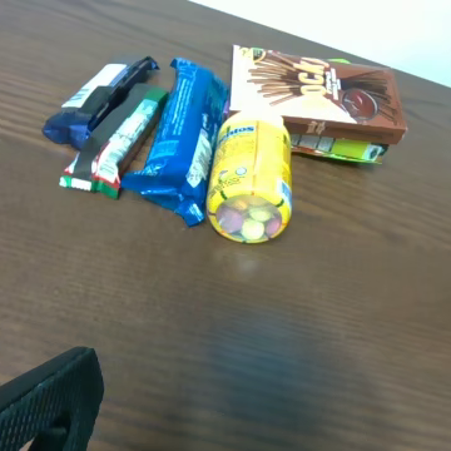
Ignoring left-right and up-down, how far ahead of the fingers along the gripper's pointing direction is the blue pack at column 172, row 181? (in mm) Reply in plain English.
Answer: Along where the gripper points, the separation between its tips and the blue pack at column 172, row 181 is 176 millimetres.
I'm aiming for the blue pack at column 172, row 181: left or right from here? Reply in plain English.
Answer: To grasp the blue pack at column 172, row 181, the jaws have to slide left.
